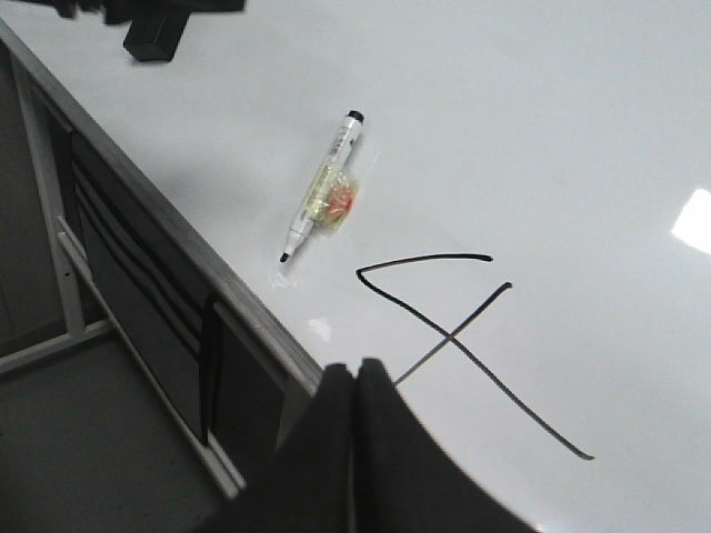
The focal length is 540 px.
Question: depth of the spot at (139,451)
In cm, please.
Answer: 123.6 centimetres.

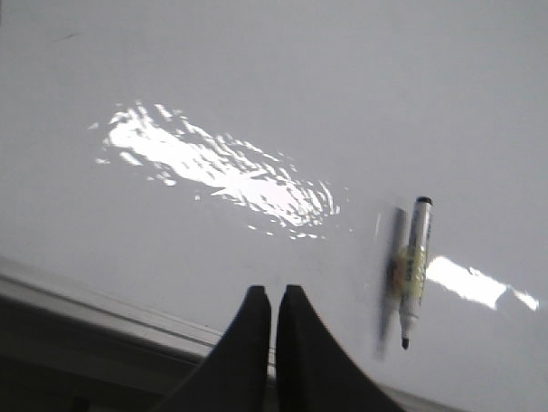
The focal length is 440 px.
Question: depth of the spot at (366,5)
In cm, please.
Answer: 42.2 centimetres.

